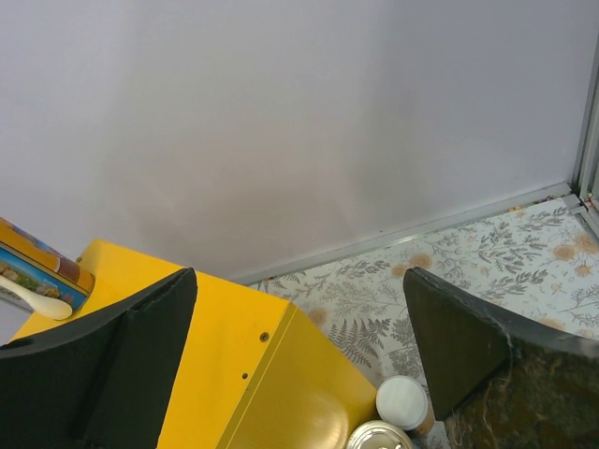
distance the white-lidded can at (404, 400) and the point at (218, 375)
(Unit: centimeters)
29.1 centimeters

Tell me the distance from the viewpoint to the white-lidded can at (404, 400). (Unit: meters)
0.472 meters

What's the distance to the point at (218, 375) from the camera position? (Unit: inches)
11.4 inches

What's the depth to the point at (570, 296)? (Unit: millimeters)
532 millimeters

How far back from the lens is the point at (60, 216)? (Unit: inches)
26.1 inches

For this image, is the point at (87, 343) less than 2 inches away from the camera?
No

